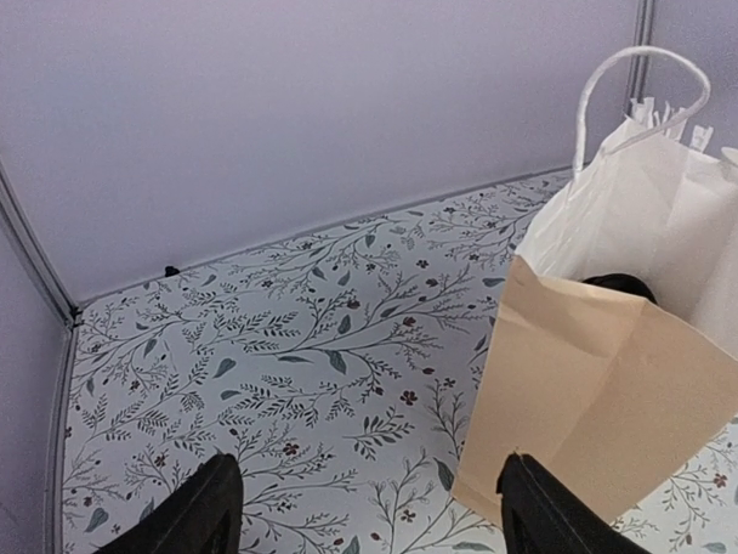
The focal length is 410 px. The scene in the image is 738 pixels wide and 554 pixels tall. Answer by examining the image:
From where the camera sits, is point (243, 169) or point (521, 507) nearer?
point (521, 507)

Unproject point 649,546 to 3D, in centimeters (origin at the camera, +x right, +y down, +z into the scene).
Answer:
(24.6, 23.8, 25.2)

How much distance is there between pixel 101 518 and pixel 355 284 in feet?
1.346

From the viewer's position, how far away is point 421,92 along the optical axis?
58.6cm

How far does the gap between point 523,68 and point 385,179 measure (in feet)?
1.035

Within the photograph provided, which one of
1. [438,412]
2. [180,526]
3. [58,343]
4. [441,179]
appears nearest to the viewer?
[180,526]

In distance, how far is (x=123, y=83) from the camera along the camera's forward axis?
0.419 meters

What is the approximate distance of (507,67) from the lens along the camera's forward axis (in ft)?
1.989

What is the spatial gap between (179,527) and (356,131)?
0.587 m

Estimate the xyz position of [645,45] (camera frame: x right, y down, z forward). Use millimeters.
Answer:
(593, -492, 653)

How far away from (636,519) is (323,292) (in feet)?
1.450

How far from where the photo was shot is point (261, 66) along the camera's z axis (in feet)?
1.572

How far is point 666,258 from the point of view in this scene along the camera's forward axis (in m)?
0.274

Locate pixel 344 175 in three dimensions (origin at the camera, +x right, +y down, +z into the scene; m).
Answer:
(-0.039, -0.156, 0.626)

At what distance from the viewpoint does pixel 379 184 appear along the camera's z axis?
2.163 ft

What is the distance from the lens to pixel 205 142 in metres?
0.513

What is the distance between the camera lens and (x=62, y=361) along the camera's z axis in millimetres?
471

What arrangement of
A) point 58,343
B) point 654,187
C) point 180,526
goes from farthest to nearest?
1. point 58,343
2. point 654,187
3. point 180,526

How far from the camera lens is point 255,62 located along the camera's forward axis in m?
0.473

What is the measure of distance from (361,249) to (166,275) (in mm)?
304

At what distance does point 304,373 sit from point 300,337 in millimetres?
54

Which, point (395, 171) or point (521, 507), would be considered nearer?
point (521, 507)

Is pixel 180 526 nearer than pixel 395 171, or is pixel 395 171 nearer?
pixel 180 526
